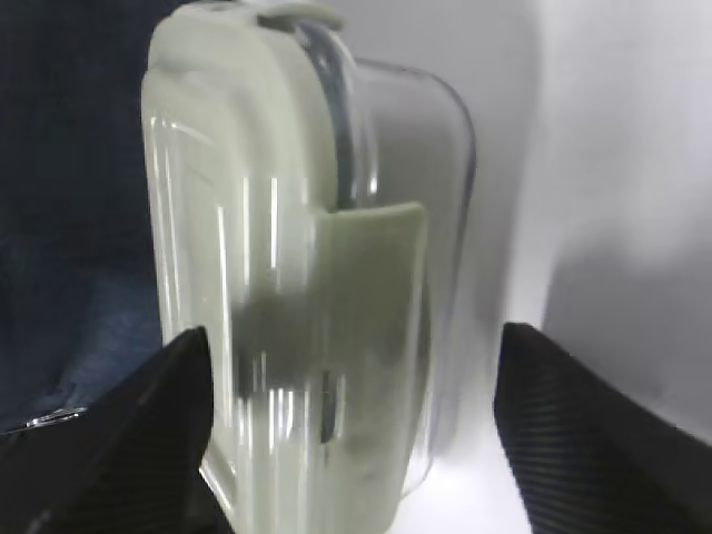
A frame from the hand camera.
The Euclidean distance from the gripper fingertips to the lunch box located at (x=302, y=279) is 0.030m.
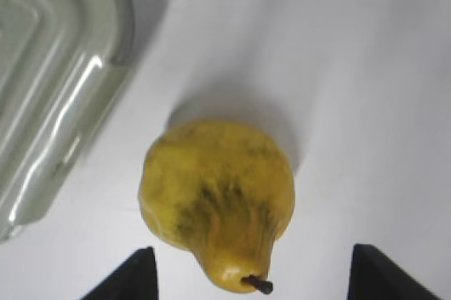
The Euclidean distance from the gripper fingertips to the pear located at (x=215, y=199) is 0.059m.
